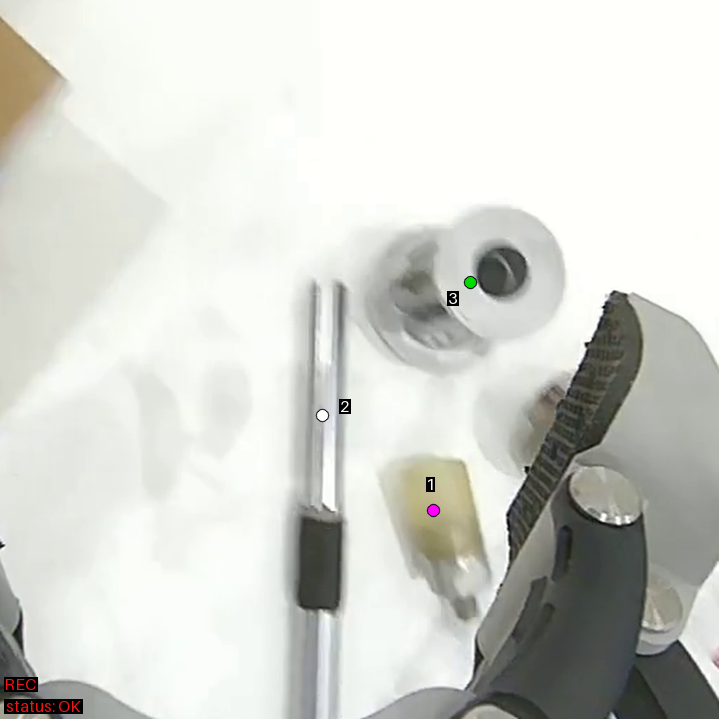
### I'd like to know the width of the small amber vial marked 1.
30 millimetres

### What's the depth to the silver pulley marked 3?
220 millimetres

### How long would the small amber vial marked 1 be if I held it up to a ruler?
65 millimetres

